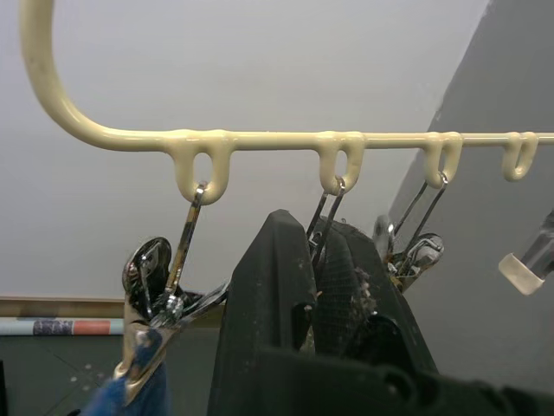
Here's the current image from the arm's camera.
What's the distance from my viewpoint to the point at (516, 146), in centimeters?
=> Approx. 15.7 centimeters
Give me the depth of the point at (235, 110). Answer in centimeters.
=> Approx. 70.5 centimeters
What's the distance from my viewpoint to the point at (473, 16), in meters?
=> Approx. 0.718 meters
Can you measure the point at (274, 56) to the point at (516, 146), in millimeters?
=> Approx. 588 millimeters
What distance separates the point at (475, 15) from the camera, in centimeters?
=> Approx. 71.8 centimeters
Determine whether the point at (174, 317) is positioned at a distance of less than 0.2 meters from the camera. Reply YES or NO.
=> YES
